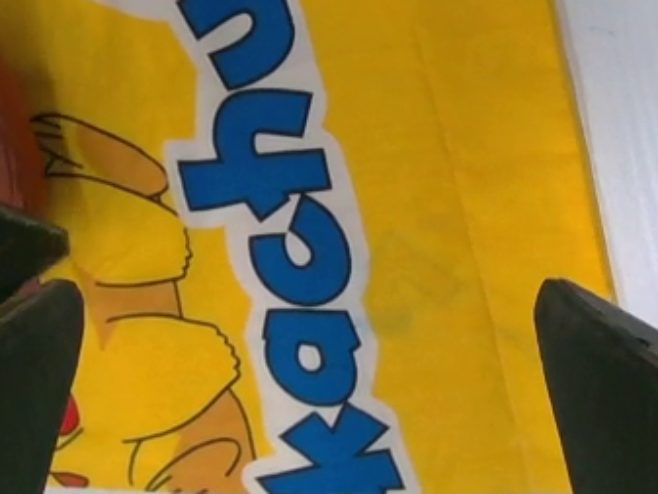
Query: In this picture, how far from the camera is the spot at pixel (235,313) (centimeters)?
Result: roughly 33 cm
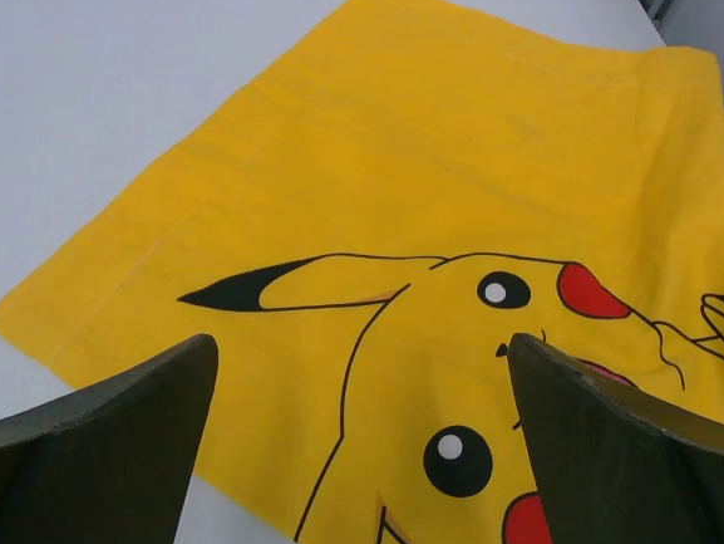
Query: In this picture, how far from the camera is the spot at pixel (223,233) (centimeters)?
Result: roughly 27 cm
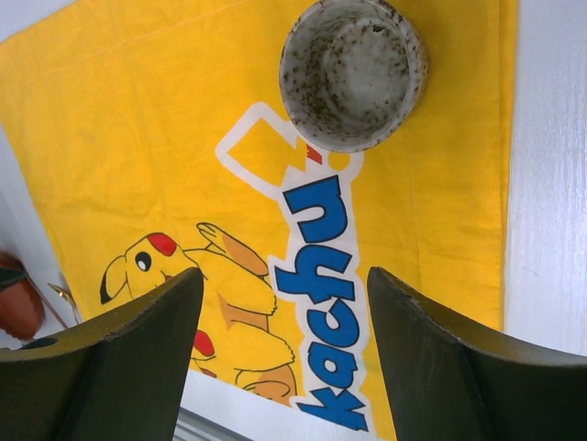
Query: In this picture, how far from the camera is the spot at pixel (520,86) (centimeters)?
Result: roughly 17 cm
